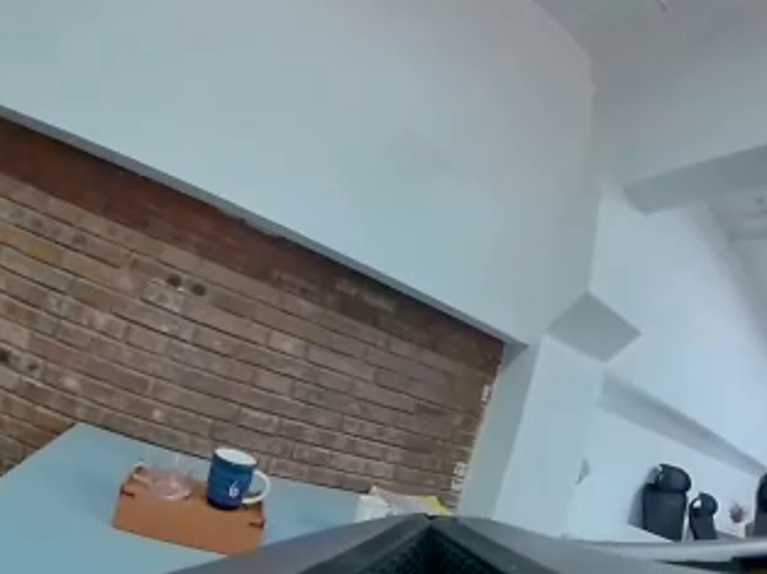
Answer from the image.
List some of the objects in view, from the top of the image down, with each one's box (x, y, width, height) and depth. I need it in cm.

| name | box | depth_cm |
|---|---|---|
| blue mug | [208, 447, 63, 63] | 54.6 |
| clear glass cup | [132, 462, 61, 39] | 51.7 |
| black office chair | [640, 464, 51, 78] | 200.6 |
| brown wooden tray | [112, 469, 154, 85] | 50.6 |
| black office chair | [689, 493, 29, 47] | 216.7 |

